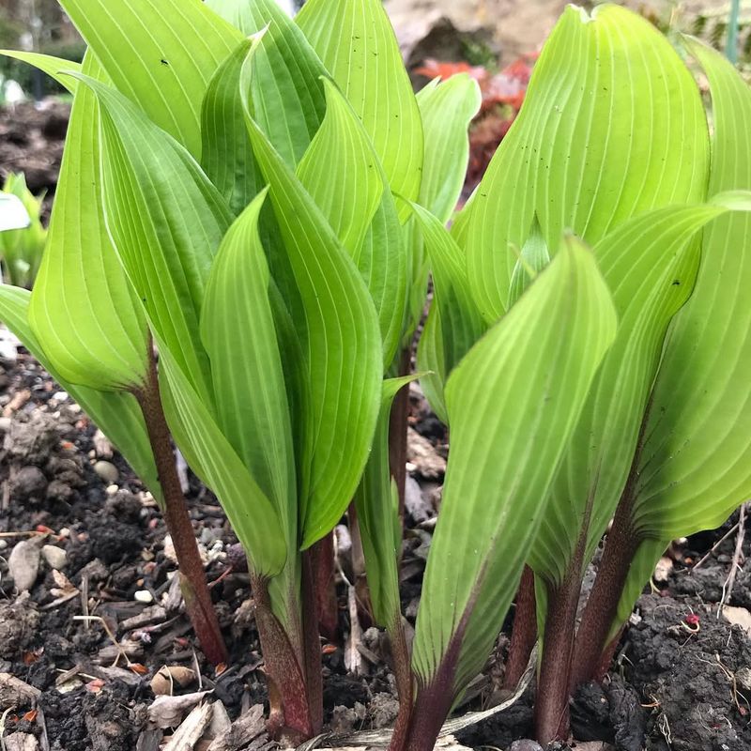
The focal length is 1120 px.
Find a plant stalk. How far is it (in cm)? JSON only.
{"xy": [181, 523], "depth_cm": 41.4}
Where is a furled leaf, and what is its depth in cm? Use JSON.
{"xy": [326, 347], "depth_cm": 32.9}
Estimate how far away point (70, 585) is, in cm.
49.0
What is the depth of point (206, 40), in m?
0.333
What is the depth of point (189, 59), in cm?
33.5
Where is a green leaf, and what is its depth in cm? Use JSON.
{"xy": [507, 459], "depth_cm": 29.1}
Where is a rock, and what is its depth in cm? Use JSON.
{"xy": [24, 564], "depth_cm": 49.6}
